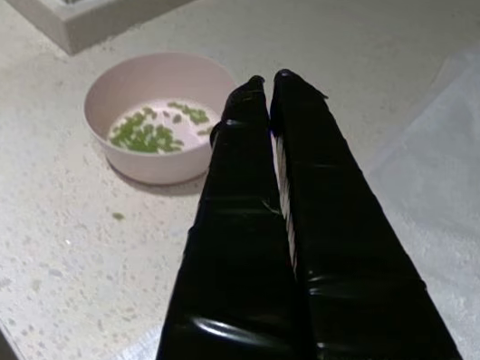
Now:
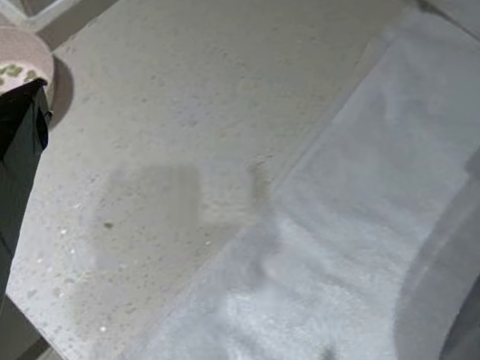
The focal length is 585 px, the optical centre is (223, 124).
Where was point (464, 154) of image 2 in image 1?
out of view
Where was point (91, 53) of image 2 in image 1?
[128, 54]
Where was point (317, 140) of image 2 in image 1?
[387, 147]
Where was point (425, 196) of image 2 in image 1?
out of view
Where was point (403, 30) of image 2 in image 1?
out of view
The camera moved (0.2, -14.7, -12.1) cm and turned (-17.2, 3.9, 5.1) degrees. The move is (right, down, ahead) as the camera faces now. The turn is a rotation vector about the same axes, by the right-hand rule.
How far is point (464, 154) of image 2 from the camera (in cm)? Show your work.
Same point in image 1: out of view, so can't triangulate
Depth by eye ≈ 55.7 cm
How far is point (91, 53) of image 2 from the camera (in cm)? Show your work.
Same point in image 1: (128, 54)
Lens distortion: small
Corrected for the turn = (128, 54) rotated by (17.2, -3.9, -5.1) degrees = (62, -127)
Parallax in y = -127 - 53 = -180 px
Pixels from centre = -127 - 124 = -251 px
Depth = (focal length · move down - pixels from centre · move ahead) / parallax = (585 · (-14.7) - (-251) · (-12.1)) / (-180) = (-8599.5 - 3037.1) / (-180) = -11636.6 / (-180) = 64.6 cm
